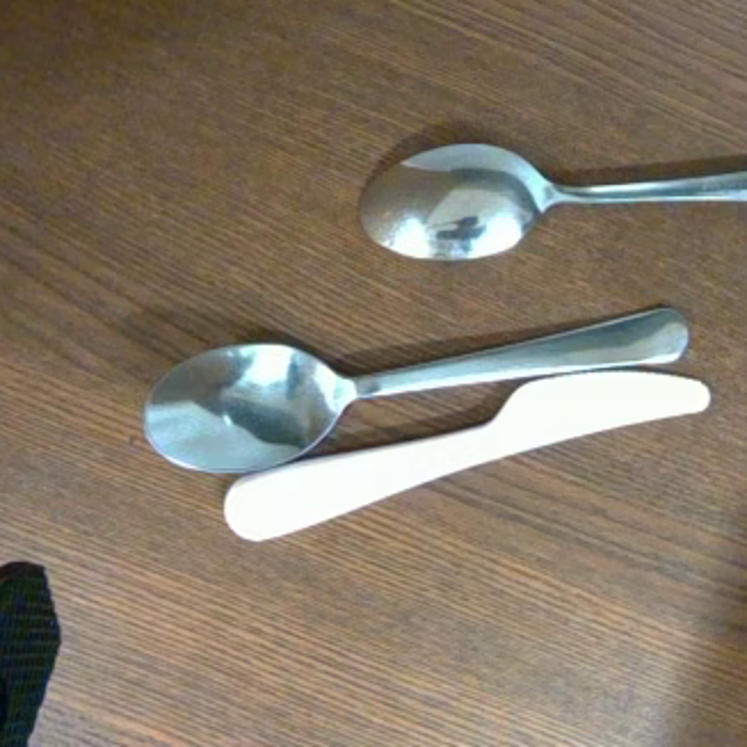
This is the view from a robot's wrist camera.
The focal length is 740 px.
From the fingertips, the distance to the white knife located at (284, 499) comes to one hundred fifty-nine millimetres.
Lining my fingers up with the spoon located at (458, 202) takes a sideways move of seventeen millimetres right.
